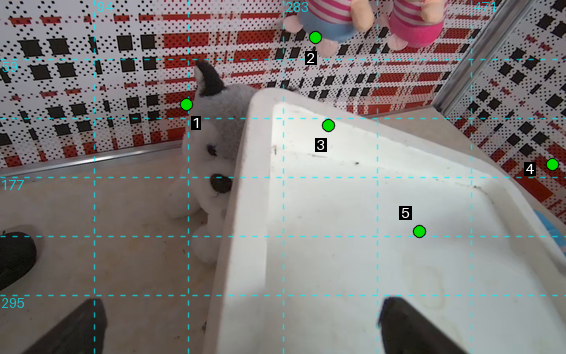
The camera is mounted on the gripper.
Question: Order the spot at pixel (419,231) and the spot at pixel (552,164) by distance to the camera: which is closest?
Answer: the spot at pixel (419,231)

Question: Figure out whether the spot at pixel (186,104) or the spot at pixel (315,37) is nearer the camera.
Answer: the spot at pixel (315,37)

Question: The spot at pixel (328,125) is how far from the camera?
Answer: 20.1cm

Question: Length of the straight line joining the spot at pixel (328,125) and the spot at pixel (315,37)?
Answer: 23.1cm

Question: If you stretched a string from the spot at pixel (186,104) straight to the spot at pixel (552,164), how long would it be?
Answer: 72.3cm

